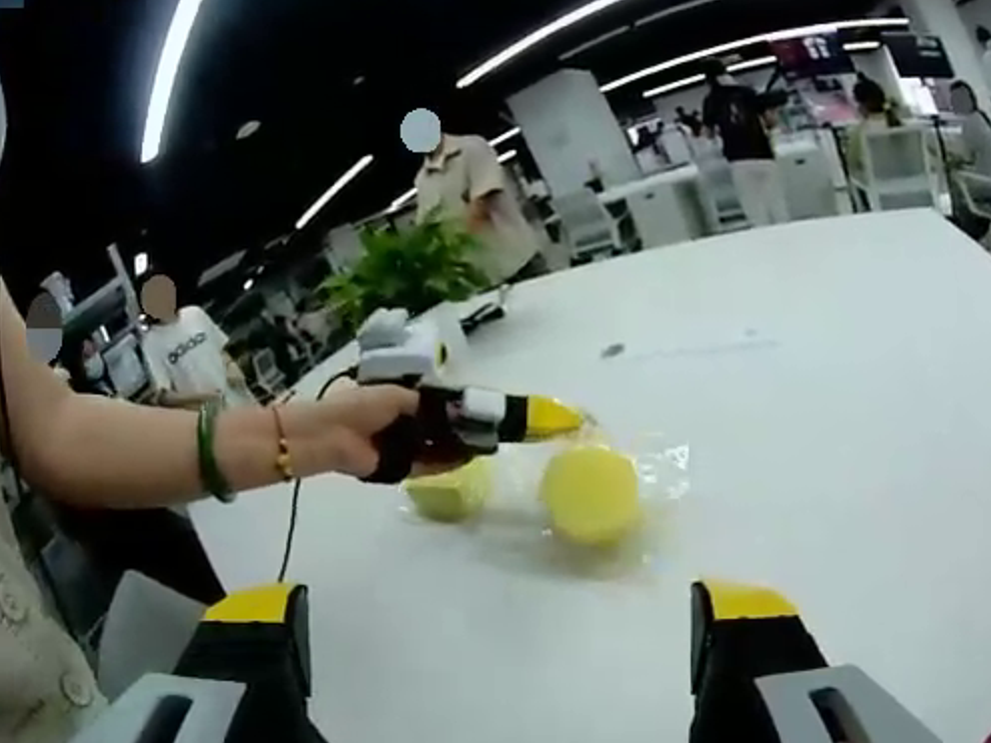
<question>To nest the potted plant onto the rounder yellow block located at [589, 481], which horizontal direction must the potted plant move as the camera sees it: left or right?
(a) right
(b) left</question>
<answer>a</answer>
<question>Which way, left or right, would the rounder yellow block located at [589, 481] travel in the picture if someone kicked it straight away from the potted plant?
(a) left
(b) right</question>
<answer>b</answer>
<question>In a NumPy image array indexed as img[row, col] with row 0 at the top, is the row index of the potted plant larger than that of the pale yellow-green block located at [451, 495]?
(a) yes
(b) no</question>
<answer>b</answer>
<question>To bring the camera into contact with one of the pale yellow-green block located at [451, 495] or the potted plant, which needs more travel?
(a) the potted plant
(b) the pale yellow-green block</question>
<answer>a</answer>
